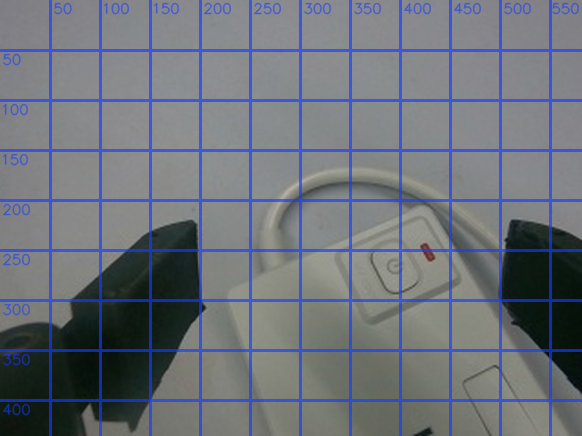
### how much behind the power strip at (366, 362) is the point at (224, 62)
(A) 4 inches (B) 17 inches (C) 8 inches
A

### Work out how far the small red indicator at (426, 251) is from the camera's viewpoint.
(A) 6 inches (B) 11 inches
A

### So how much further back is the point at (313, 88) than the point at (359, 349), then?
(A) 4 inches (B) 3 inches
B

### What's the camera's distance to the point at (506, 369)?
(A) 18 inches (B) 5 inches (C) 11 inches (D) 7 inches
B

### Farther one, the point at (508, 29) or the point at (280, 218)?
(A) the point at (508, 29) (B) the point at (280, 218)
A

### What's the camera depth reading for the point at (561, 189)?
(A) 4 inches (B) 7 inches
B

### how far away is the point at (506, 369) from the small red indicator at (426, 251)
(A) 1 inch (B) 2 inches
B

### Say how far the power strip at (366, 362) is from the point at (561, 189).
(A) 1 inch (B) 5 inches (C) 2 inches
B

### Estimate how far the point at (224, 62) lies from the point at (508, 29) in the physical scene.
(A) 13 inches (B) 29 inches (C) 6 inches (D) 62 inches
C

